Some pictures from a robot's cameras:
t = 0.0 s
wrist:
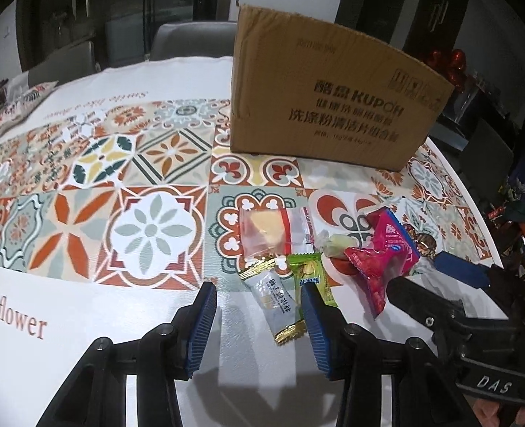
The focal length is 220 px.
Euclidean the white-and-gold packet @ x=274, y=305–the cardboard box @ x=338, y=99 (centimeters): 18.2
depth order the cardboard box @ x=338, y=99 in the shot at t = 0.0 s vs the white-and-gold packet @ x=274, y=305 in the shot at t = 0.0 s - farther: cardboard box
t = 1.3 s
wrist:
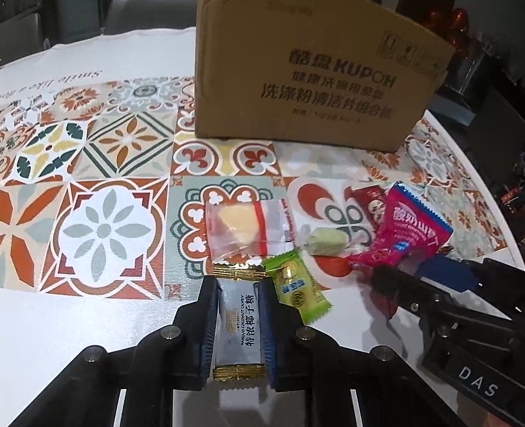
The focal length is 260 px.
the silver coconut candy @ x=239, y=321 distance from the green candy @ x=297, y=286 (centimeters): 4.3
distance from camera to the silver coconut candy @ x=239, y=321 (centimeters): 11.4
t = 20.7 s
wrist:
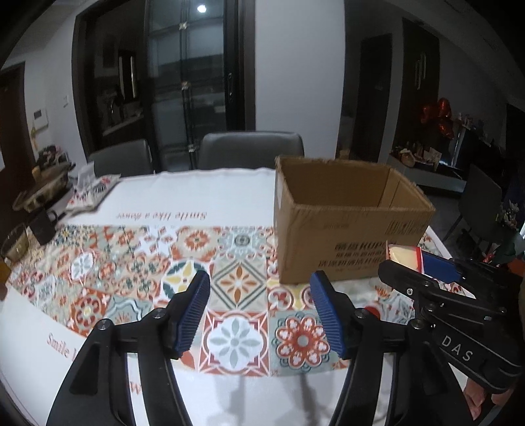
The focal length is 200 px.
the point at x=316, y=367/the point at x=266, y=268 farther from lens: point at x=266, y=268
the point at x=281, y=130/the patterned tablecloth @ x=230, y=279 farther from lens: point at x=281, y=130
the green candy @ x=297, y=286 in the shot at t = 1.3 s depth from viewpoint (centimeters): 14.4
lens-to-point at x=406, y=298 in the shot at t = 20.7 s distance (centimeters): 26.6
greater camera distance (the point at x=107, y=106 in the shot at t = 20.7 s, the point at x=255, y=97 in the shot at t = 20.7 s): point at x=107, y=106 in the shot at t = 20.7 s
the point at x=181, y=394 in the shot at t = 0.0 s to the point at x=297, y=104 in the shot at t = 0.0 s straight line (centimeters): 24.1
